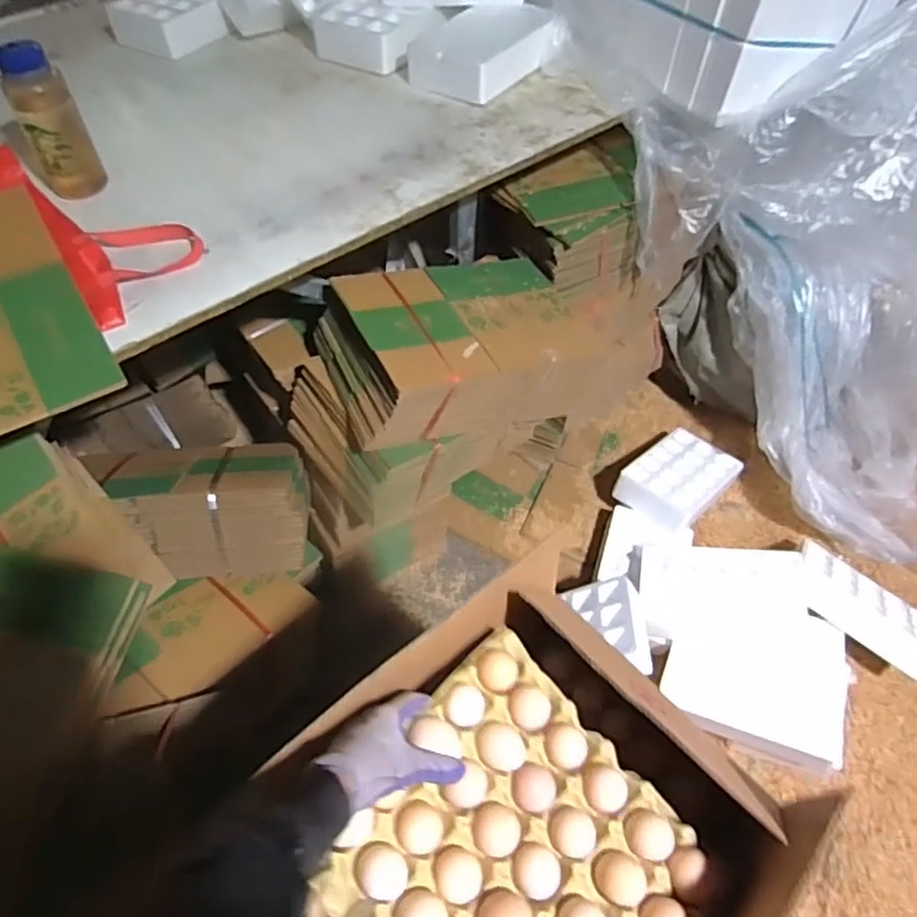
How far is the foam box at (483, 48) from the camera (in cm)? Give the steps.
Edge pixels: (416, 90), (549, 11)
Real span ~ 31.0 cm
Span in the image = sqrt((549 - 416)**2 + (90 - 11)**2) = 155 px
Focal length ~ 630 px
Depth = focal length * real span / span in the image = 630 * 31.0 / 155 = 126.0 cm
